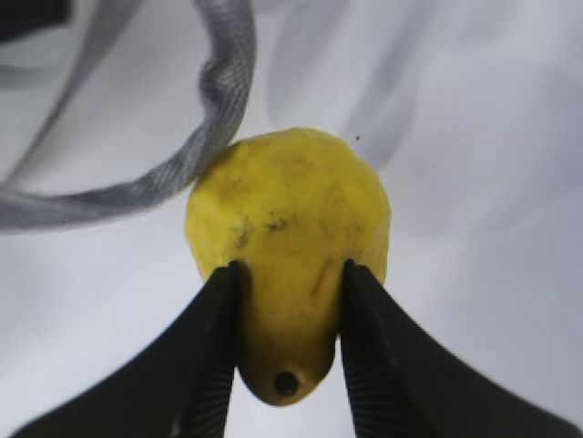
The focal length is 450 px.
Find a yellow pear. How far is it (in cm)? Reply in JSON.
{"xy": [290, 220], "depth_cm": 11.1}
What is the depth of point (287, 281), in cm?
10.5
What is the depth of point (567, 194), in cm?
21.1
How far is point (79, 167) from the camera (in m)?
0.243
